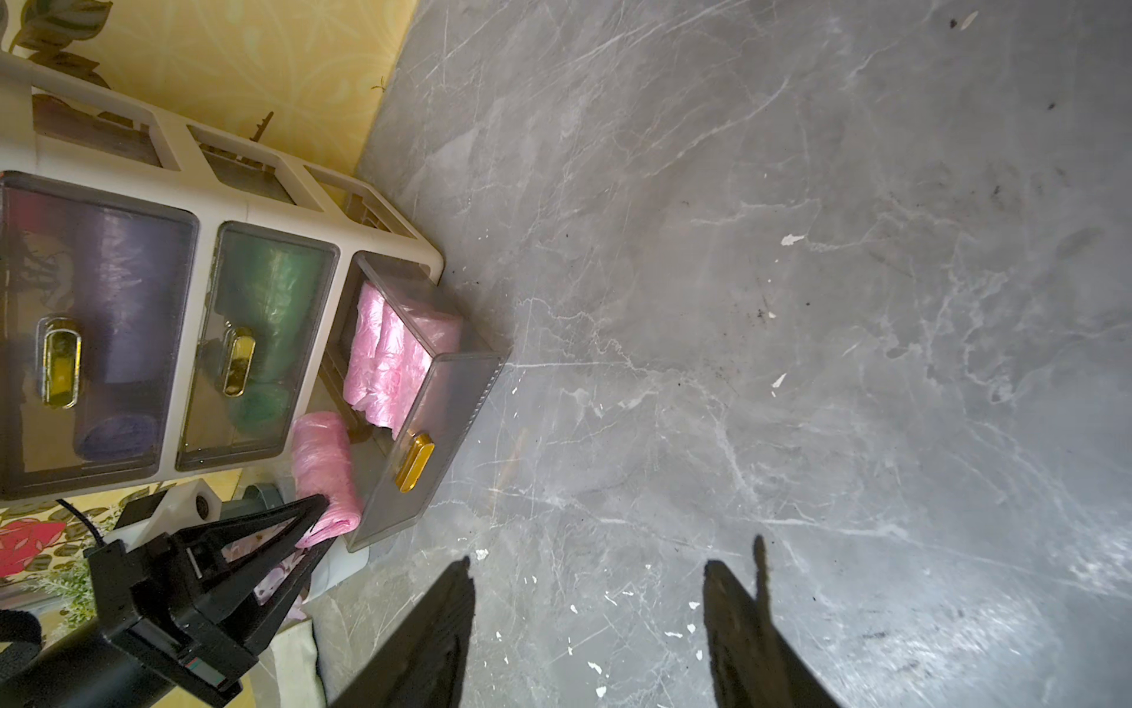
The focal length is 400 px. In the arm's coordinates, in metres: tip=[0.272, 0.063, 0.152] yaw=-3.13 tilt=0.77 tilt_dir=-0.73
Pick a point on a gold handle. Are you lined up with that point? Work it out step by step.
Gold handle: pixel (422, 448)
Where the gripper would land if lowered straight down: (741, 464)
Error right in the picture ≈ -0.208 m
Error up in the picture ≈ -0.008 m, ignoring height (the point only appears above the landing spot because of the viewpoint)
Picture right, in the arm's axes = (cos(yaw), sin(yaw)) = (cos(-3.13), sin(-3.13)) = (-1.000, -0.012)
Picture up, in the arm's axes = (-sin(yaw), cos(yaw)) = (0.012, -1.000)
Move = error right × picture right + error up × picture up = -0.208 × (-1.000, -0.012) + (-0.008) × (0.012, -1.000) = (0.208, 0.010) m
New position = tip + move = (0.272, 0.063) + (0.208, 0.010) = (0.480, 0.073) m
Length of the move = √(0.208² + 0.010²) = 0.208 m
Lined up (within 0.02 m)? 0.208 ≥ 0.02, so no
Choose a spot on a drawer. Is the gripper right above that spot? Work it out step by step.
Drawer: pixel (446, 364)
Where the gripper would land if lowered straight down: (741, 464)
Error right in the picture ≈ -0.168 m
Error up in the picture ≈ 0.049 m
Picture right, in the arm's axes = (cos(yaw), sin(yaw)) = (cos(-3.13), sin(-3.13)) = (-1.000, -0.012)
Picture up, in the arm's axes = (-sin(yaw), cos(yaw)) = (0.012, -1.000)
Move = error right × picture right + error up × picture up = -0.168 × (-1.000, -0.012) + 0.049 × (0.012, -1.000) = (0.169, -0.047) m
New position = tip + move = (0.272, 0.063) + (0.169, -0.047) = (0.441, 0.016) m
Length of the move = √(0.169² + (-0.047)²) = 0.175 m
Lined up (within 0.02 m)? 0.175 ≥ 0.02, so no
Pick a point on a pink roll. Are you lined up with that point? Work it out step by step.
Pink roll: pixel (324, 470)
Where the gripper would land if lowered straight down: (741, 464)
Error right in the picture ≈ -0.263 m
Error up in the picture ≈ -0.023 m
Picture right, in the arm's axes = (cos(yaw), sin(yaw)) = (cos(-3.13), sin(-3.13)) = (-1.000, -0.012)
Picture up, in the arm's axes = (-sin(yaw), cos(yaw)) = (0.012, -1.000)
Move = error right × picture right + error up × picture up = -0.263 × (-1.000, -0.012) + (-0.023) × (0.012, -1.000) = (0.263, 0.026) m
New position = tip + move = (0.272, 0.063) + (0.263, 0.026) = (0.535, 0.089) m
Length of the move = √(0.263² + 0.026²) = 0.264 m
Lined up (within 0.02 m)? 0.264 ≥ 0.02, so no
